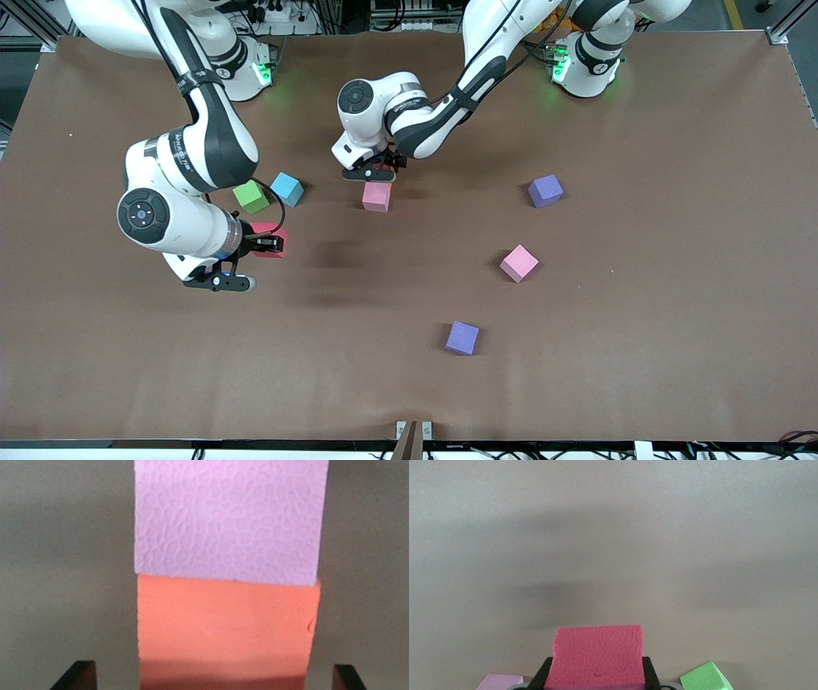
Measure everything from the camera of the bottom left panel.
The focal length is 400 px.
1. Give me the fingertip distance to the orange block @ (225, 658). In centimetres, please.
3.1 cm
